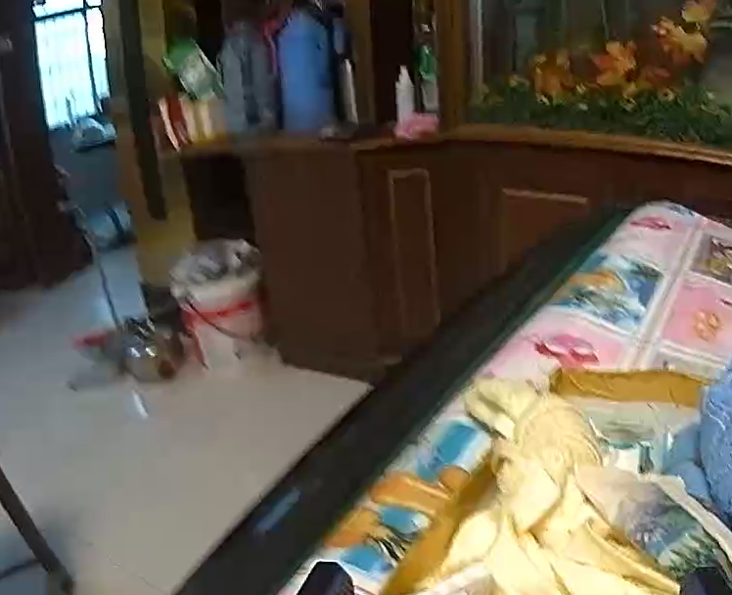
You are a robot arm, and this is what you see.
Seen from the camera, the spot at pixel <6, 289> lies at a depth of 3.50 m.
The spot at pixel <68, 339> is at a depth of 2.56 m.
Of the spot at pixel <319, 268> and the spot at pixel <76, 357>, the lower depth value goes to the spot at pixel <319, 268>.
The distance from the camera to the spot at pixel <80, 50> is 4.37 m.
The real-world distance between the spot at pixel <6, 289> and the spot at pixel <76, 357> is approximately 1.68 m.
The range from the camera to the spot at pixel <255, 19> is 1.82 m.
From where the picture was taken, the spot at pixel <277, 152> is about 1.64 m away.
The distance from the spot at pixel <277, 152> to the spot at pixel <80, 50> is 3.92 m.
